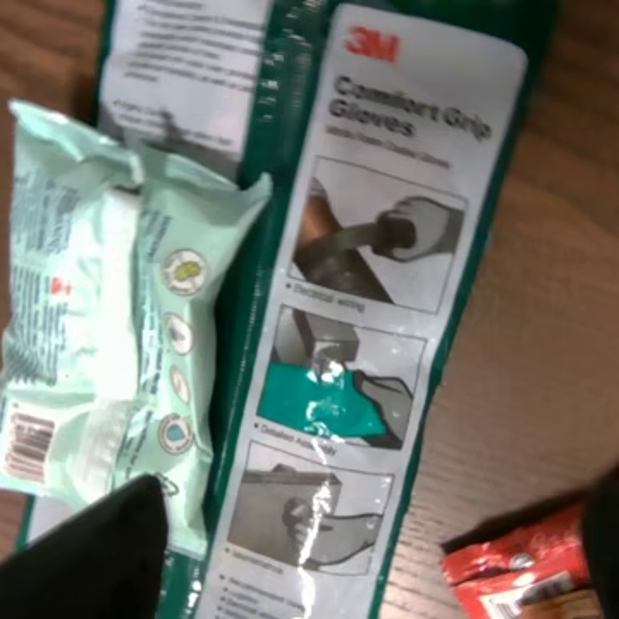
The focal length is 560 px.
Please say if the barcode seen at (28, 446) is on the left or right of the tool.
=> Left
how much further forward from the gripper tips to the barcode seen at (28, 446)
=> 2.7 inches
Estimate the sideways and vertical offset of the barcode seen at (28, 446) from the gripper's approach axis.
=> 4.2 inches left; 1.7 inches down
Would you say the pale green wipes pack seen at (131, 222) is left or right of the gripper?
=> Left
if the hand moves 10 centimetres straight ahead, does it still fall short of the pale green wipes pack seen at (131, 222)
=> No
